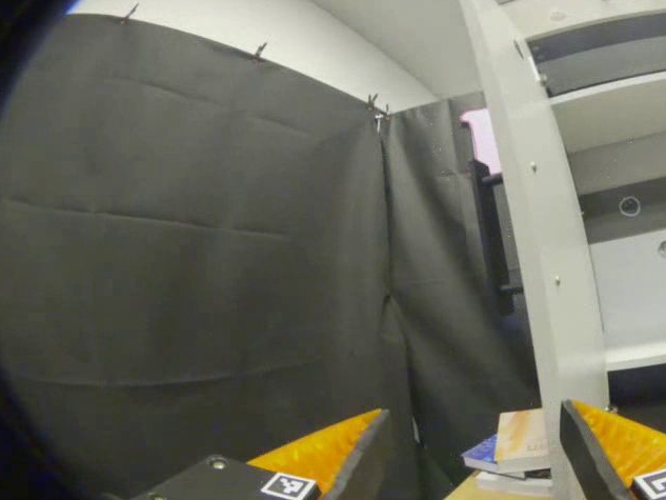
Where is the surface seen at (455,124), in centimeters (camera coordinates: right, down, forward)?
(46.9, -59.4, 123.6)

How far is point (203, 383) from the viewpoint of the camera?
2.577 feet

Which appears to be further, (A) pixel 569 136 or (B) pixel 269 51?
(B) pixel 269 51

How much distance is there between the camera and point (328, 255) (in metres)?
1.149

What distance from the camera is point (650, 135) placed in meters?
0.442

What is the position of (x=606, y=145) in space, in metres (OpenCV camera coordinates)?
(0.587, -0.277, 0.532)

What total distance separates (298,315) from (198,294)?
1.040ft

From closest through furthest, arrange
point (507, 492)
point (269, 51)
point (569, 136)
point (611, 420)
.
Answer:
point (611, 420), point (507, 492), point (569, 136), point (269, 51)

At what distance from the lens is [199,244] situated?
2.939ft

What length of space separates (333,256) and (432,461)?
1034 mm

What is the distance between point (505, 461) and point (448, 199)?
102.1 centimetres

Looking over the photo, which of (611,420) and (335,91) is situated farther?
(335,91)

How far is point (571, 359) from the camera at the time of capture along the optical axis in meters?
0.194

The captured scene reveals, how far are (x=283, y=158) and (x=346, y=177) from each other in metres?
0.289

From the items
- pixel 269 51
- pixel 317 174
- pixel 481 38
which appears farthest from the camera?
pixel 269 51

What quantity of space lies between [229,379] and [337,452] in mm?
830

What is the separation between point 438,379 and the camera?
3.734 ft

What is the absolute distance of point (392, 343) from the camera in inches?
46.22

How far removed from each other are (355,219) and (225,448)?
3.253ft

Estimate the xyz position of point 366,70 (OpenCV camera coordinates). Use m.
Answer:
(0.135, -1.577, 2.307)

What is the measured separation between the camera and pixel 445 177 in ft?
4.013

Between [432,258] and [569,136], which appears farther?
[432,258]

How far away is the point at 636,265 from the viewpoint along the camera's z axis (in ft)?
1.580
